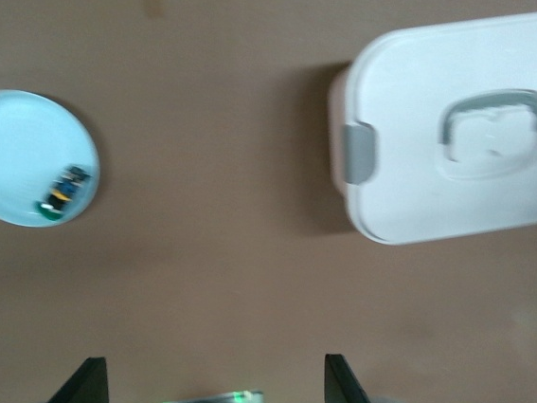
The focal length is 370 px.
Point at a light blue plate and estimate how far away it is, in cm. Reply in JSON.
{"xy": [12, 140], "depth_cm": 49.8}
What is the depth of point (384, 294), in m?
0.642
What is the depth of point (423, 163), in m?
0.415
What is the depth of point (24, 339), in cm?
59.9
